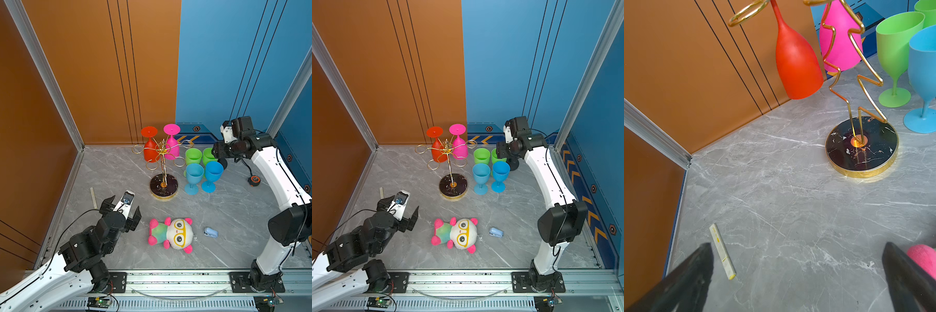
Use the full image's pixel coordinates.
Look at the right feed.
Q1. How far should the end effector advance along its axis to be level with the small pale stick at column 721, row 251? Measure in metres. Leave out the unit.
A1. 0.180

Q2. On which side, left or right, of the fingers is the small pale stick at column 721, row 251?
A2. left

